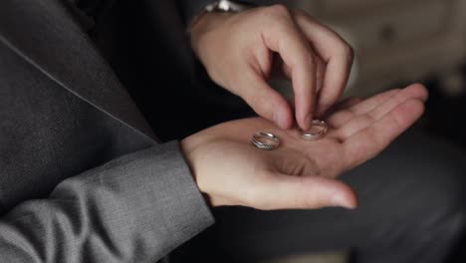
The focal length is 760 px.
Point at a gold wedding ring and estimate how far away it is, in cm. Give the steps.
Location: (265, 140)
Endpoints: (251, 138), (279, 142)
Span in the image = sqrt((279 - 251)^2 + (142 - 138)^2) = 28 px
Real span: about 2.1 cm
Depth = focal length * real span / span in the image = 760 * 2.1 / 28 = 57.0 cm
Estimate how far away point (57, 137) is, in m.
0.524
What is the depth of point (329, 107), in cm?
60.3
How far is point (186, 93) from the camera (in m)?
0.706
